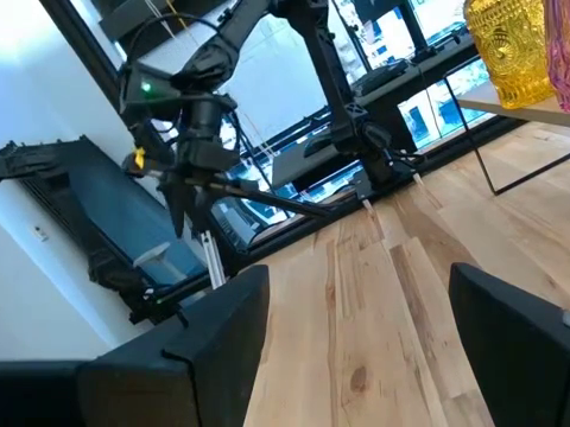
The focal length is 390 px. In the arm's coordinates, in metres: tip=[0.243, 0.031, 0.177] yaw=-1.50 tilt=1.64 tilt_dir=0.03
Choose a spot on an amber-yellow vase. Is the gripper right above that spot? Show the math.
Amber-yellow vase: pixel (505, 21)
Where the gripper would land: below the picture
Offset right in the picture ≈ 0.174 m
Offset up in the picture ≈ 0.244 m
Picture right, in the arm's axes = (cos(yaw), sin(yaw)) = (cos(-1.50), sin(-1.50)) = (0.071, -0.997)
Picture up, in the arm's axes = (-sin(yaw), cos(yaw)) = (0.997, 0.071)
Move = offset right * picture right + offset up * picture up = 0.174 * (0.071, -0.997) + 0.244 * (0.997, 0.071) = (0.256, -0.156) m
Goal = tip + move = (0.243, 0.031) + (0.256, -0.156) = (0.499, -0.125) m
Distance to move = sqrt(0.256^2 + (-0.156)^2) = 0.300 m
Lined up (within 0.02 m)? 0.300 >= 0.02, so no
